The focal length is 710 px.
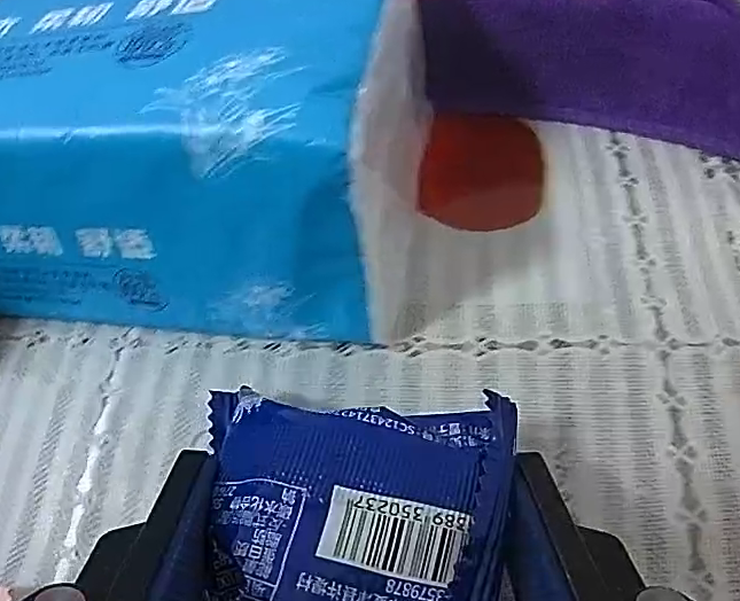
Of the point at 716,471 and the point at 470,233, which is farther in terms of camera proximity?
the point at 470,233

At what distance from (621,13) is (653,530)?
13.1cm

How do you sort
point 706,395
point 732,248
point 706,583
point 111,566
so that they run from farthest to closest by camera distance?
point 732,248
point 706,395
point 706,583
point 111,566

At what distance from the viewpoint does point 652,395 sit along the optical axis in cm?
13.6

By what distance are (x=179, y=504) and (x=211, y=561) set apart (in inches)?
0.45

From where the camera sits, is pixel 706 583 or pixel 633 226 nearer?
pixel 706 583

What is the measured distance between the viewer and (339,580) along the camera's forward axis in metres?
0.099

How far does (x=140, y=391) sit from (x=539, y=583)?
0.095 meters

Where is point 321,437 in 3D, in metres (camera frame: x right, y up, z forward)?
(-0.008, -0.022, 0.114)

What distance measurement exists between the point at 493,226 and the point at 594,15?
65 millimetres

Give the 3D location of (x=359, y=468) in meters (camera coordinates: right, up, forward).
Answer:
(-0.002, -0.027, 0.110)

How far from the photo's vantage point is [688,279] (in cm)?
15.4

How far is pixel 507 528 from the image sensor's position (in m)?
0.108

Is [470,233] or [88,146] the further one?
[470,233]

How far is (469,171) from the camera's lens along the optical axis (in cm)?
18.5

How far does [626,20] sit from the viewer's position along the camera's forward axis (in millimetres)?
171

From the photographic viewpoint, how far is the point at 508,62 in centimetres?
18.8

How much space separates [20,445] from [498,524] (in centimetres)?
10.6

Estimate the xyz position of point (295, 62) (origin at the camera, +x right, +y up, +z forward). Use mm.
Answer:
(-13, 43, 123)

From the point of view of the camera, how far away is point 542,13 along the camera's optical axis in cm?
17.6

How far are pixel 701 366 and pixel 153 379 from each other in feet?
0.391

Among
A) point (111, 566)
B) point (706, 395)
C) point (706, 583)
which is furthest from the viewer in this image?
point (706, 395)

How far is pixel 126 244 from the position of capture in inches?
5.49
